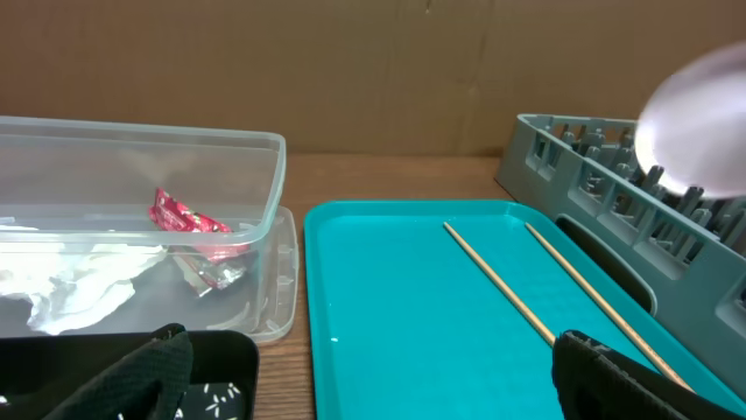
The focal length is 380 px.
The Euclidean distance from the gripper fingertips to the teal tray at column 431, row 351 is 21.9 cm.
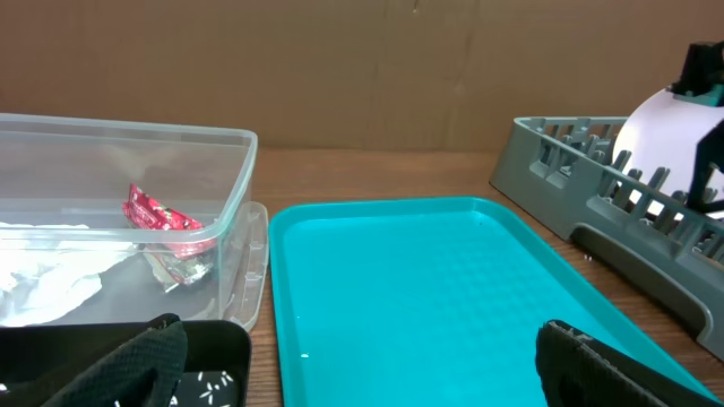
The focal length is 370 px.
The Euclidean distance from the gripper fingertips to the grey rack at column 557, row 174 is 42.9 cm.
